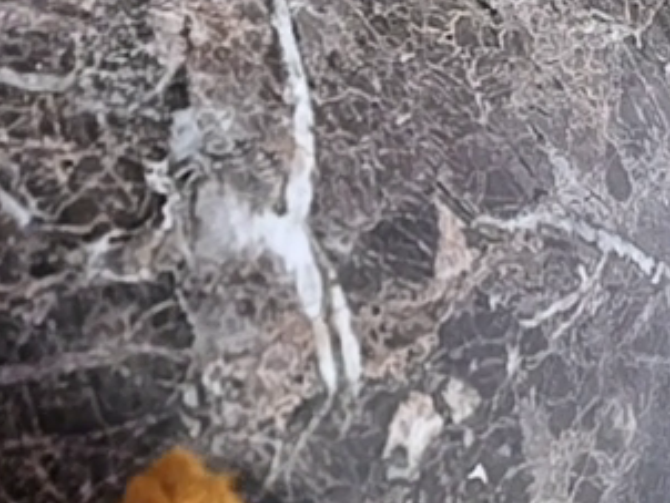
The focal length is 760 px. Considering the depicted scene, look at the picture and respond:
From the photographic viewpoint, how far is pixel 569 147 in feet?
0.61

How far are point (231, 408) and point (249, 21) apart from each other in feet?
0.20

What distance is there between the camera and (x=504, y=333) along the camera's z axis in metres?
0.15

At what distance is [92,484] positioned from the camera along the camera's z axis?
8.8 cm

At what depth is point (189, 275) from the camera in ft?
0.34

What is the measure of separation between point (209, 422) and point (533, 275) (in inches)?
3.53

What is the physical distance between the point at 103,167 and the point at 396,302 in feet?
0.19

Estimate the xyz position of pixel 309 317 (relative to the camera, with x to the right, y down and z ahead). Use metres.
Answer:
(-0.004, 0.010, 0.117)

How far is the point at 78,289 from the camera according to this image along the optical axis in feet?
0.30

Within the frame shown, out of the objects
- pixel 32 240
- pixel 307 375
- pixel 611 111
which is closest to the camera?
pixel 32 240

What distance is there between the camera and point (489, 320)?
0.494 feet

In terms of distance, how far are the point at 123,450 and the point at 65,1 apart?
0.06 metres

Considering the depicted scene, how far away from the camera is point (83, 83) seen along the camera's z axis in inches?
3.71

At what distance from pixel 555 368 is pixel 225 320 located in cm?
9.2

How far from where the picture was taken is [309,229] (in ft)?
0.39

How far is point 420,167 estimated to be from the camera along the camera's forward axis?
14.1 cm

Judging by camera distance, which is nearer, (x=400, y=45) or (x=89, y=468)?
(x=89, y=468)

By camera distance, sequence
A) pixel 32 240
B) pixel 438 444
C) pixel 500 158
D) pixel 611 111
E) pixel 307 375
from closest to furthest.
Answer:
pixel 32 240
pixel 307 375
pixel 438 444
pixel 500 158
pixel 611 111

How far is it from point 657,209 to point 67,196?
190 mm

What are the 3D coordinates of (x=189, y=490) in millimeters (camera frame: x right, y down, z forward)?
(-17, 29, 88)

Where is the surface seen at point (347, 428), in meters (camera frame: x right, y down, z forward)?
(0.002, 0.028, 0.119)

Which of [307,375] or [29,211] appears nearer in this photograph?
[29,211]

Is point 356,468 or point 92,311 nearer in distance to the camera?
point 92,311
